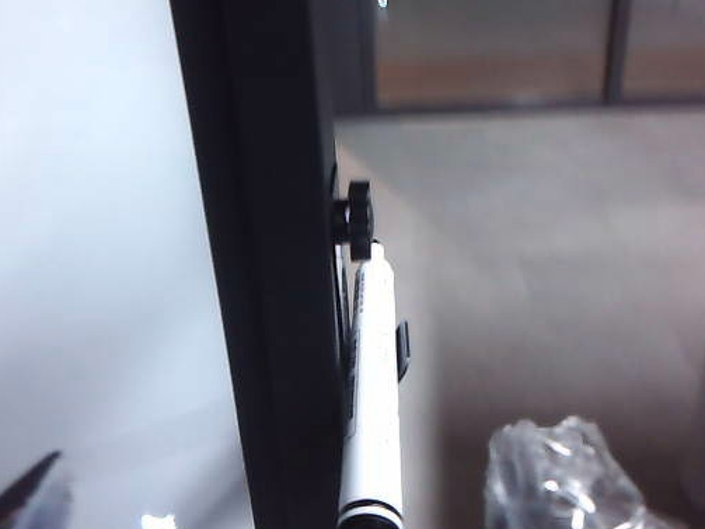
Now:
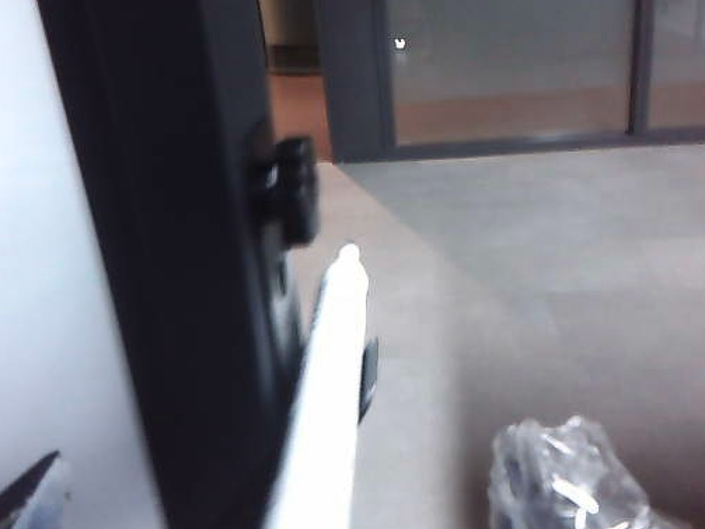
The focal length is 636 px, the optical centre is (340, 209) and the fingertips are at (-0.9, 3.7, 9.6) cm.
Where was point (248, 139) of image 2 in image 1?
[334, 187]
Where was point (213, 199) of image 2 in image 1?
[309, 231]
